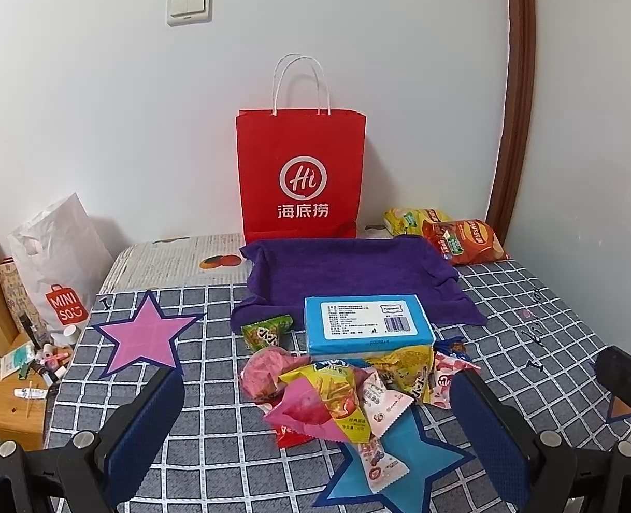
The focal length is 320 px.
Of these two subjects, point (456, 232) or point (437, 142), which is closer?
point (456, 232)

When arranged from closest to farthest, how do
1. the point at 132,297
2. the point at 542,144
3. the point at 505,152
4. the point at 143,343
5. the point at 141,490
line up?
1. the point at 141,490
2. the point at 143,343
3. the point at 132,297
4. the point at 542,144
5. the point at 505,152

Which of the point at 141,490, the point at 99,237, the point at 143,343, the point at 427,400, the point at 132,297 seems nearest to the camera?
the point at 141,490

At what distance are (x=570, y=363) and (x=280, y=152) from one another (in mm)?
599

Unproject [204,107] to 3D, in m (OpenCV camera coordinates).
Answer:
(-0.221, -0.303, 0.563)

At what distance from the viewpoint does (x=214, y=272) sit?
0.566 meters

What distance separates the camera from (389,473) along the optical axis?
0.765 feet

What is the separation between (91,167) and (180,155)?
21.1 centimetres

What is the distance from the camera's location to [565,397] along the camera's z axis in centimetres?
31.0

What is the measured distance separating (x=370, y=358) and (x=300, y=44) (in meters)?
0.587

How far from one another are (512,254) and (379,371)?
0.704 m

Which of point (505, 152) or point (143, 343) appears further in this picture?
point (505, 152)

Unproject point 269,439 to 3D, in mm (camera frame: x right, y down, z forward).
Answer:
(-49, 190, 291)

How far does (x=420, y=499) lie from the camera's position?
22.8 cm

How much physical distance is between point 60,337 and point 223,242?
1.521 ft

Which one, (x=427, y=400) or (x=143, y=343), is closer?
(x=427, y=400)

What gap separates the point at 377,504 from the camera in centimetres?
22.6

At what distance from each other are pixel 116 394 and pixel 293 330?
10.29 inches

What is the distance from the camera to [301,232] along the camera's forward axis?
61.5 cm

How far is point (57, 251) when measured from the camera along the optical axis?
46.6cm

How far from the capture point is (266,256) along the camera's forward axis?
0.573 meters

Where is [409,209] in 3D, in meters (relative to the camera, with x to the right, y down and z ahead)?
(0.217, -0.111, 0.714)

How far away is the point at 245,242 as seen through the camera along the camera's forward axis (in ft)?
2.009
